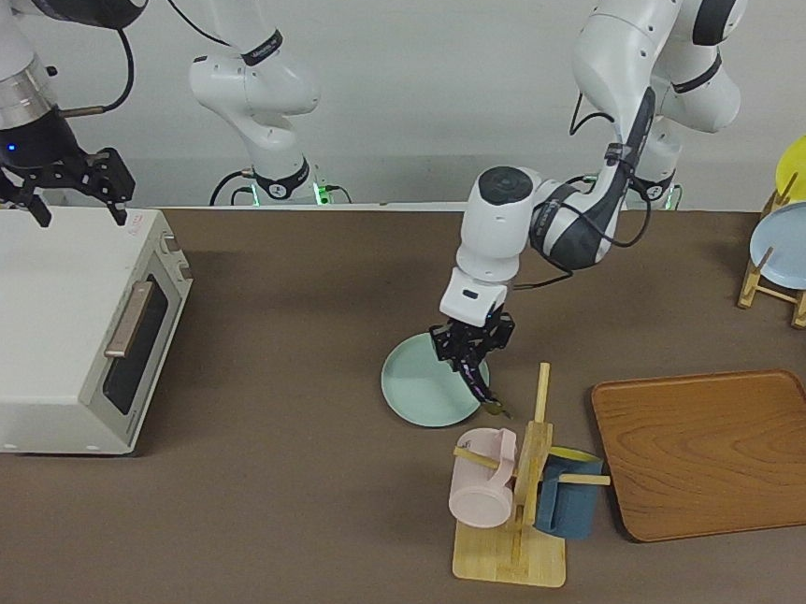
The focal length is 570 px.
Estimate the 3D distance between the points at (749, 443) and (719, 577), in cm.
22.9
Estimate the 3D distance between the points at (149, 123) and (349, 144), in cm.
59.3
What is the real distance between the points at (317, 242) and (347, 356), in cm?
29.2
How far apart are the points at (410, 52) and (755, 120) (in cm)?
110.1
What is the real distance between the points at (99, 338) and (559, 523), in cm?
66.6
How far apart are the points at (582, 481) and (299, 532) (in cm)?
44.3
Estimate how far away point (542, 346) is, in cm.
105.0
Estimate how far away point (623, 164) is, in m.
0.75
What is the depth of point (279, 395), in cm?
98.1
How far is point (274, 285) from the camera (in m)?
1.12
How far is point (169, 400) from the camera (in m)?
0.97
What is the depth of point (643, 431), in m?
0.94
